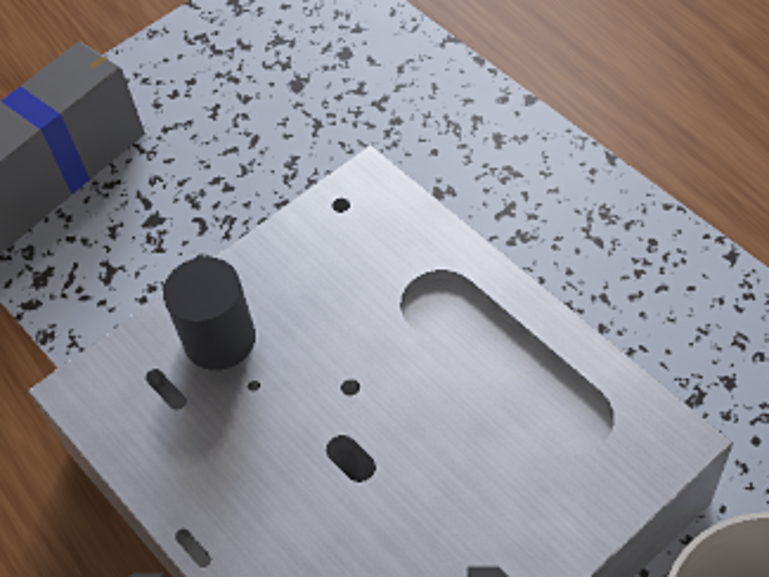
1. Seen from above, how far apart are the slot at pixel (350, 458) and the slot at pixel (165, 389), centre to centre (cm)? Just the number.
6.9
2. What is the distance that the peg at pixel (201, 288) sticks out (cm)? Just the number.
3.0
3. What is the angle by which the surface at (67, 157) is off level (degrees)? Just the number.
90
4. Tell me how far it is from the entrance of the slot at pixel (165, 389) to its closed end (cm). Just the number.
1.1
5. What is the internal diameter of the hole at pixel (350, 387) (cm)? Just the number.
0.6
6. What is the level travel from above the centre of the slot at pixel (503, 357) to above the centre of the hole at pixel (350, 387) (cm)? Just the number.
5.2
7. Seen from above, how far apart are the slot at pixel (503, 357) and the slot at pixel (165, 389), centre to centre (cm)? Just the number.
11.3
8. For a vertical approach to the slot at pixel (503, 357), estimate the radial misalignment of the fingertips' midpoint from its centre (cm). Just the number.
16.2
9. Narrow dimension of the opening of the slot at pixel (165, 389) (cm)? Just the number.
0.6
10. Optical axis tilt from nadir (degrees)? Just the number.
35
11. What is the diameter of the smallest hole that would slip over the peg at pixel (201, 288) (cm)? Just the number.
2.5
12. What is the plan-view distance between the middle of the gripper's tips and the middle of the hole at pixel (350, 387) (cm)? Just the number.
15.1
